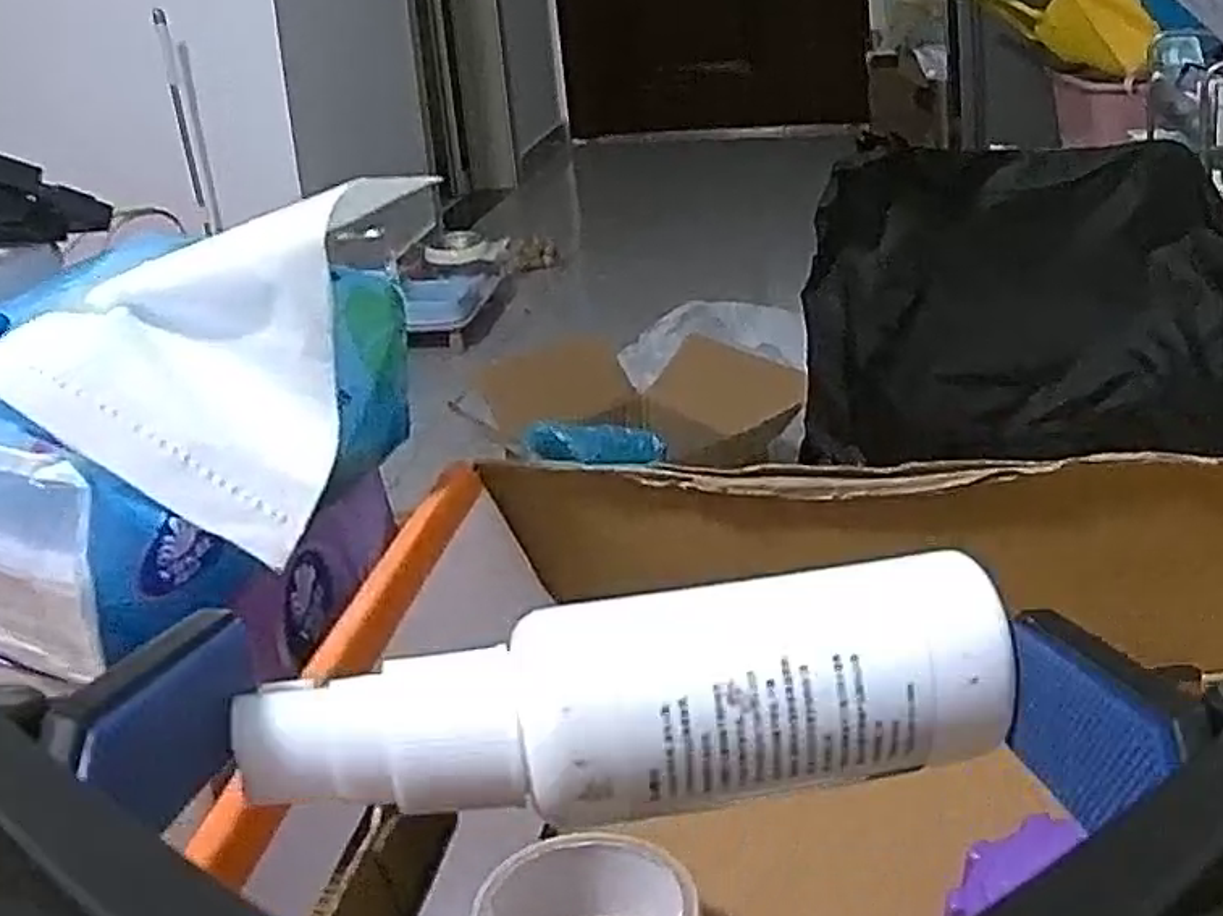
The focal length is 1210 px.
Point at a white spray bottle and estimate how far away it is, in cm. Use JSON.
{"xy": [637, 689], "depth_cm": 13.4}
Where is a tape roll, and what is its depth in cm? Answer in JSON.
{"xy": [587, 897], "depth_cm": 22.7}
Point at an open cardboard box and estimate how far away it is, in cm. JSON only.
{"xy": [1059, 543], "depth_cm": 28.5}
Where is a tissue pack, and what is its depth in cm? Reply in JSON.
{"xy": [102, 461], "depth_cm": 23.2}
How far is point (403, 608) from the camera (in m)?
0.250
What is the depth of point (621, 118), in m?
4.665
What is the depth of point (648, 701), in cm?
13.3
